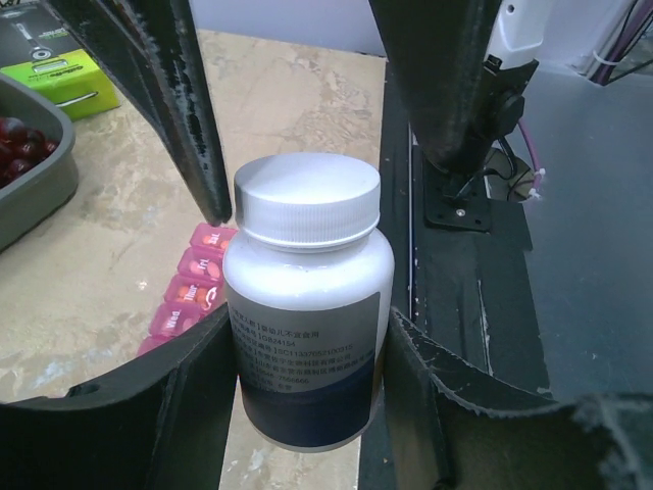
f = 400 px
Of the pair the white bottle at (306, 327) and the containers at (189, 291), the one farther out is the containers.
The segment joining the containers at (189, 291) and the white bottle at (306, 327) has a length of 250 millimeters.
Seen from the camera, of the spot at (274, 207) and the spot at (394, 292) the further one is the spot at (394, 292).
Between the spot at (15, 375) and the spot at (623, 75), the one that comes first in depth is the spot at (15, 375).
